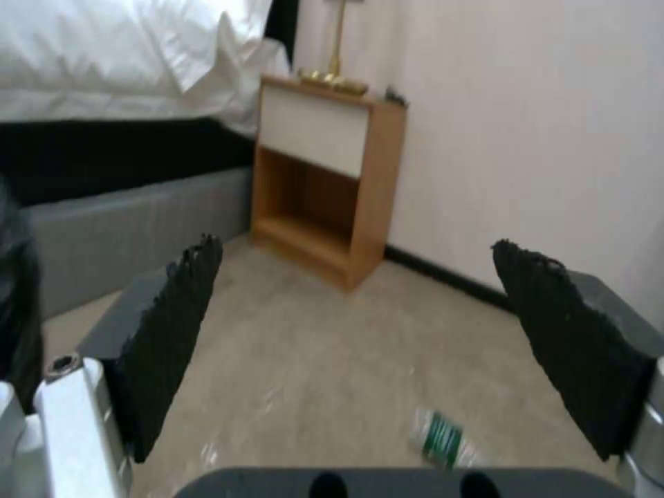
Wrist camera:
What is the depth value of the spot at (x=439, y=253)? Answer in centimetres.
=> ~119.5 centimetres
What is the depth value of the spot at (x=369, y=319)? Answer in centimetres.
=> ~94.7 centimetres
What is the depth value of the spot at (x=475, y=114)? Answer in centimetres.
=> ~107.3 centimetres
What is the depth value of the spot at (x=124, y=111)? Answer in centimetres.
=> ~74.5 centimetres
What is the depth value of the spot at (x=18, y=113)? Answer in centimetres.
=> ~59.2 centimetres
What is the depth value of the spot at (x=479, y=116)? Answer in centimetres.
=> ~106.9 centimetres
